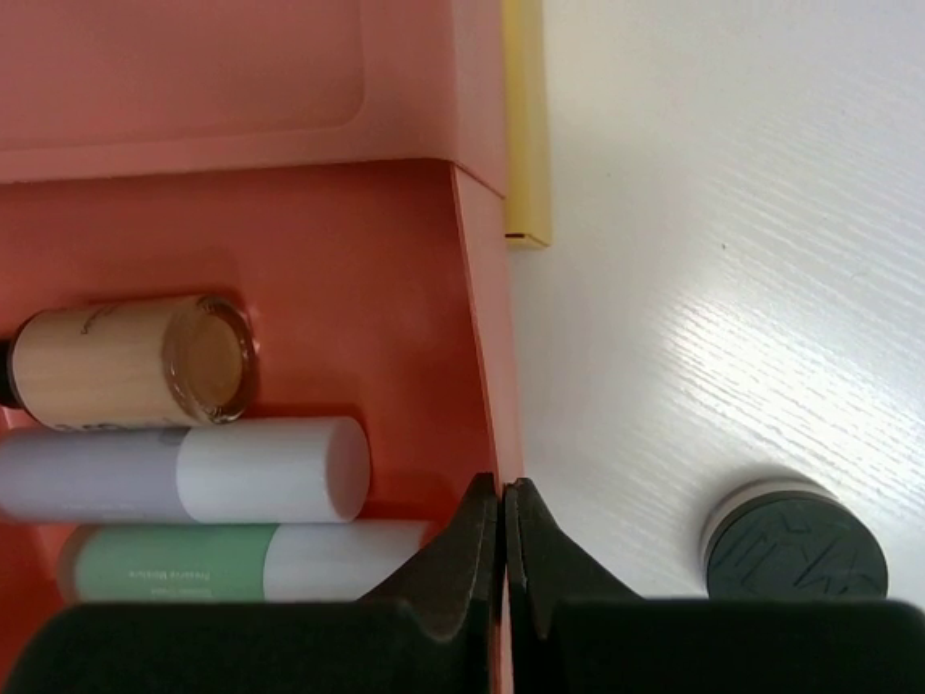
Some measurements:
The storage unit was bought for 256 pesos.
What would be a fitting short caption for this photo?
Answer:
Gripper over a cosmetics drawer
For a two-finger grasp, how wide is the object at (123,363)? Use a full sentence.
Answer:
The object at (123,363) measures 3.5 cm across.
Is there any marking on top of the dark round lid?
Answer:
Yes, it has a design of raised or etched lines on it.
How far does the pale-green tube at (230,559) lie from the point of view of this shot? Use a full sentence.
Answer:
The estimated depth of the pale-green tube at (230,559) from the camera is 18.8 cm.
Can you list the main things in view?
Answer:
There is a reddish open drawer holding a beige bottle and two white-ended tubes, a yellow box, a dark-lidded round container and a black gripper.
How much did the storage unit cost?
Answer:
256 pesos
